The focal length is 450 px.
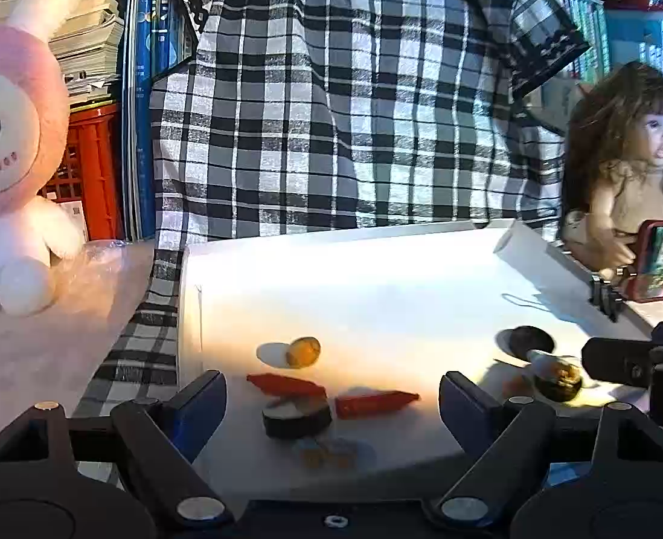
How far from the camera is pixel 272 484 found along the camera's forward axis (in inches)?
7.24

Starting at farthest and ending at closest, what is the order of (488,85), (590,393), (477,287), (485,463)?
(488,85)
(477,287)
(590,393)
(485,463)

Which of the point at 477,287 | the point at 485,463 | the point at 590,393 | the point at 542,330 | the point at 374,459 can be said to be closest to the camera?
the point at 485,463

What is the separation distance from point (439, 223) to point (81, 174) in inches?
13.15

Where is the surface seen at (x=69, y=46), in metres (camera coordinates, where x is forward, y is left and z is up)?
(0.309, 0.228, 0.193)

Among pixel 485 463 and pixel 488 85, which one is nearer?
pixel 485 463

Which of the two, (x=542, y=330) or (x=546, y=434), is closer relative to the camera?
(x=546, y=434)

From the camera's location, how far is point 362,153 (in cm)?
38.7

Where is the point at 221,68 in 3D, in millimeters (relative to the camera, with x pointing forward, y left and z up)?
(356, 96, 174)

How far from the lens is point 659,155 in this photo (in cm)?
36.5

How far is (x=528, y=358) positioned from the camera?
0.271 meters

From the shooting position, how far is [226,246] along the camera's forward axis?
342mm

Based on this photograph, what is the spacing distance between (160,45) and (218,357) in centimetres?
28.2

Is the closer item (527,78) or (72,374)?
(72,374)

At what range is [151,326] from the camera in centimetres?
29.1

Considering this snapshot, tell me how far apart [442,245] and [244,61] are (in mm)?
237

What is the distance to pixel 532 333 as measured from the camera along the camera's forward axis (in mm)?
289

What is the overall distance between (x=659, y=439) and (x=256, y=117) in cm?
36.2

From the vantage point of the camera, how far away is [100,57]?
1.067 feet

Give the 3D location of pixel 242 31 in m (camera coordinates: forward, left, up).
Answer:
(0.351, 0.078, 0.208)

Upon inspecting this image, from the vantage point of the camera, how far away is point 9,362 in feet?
0.807

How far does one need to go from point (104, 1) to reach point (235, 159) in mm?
193

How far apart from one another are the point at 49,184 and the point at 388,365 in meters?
0.355
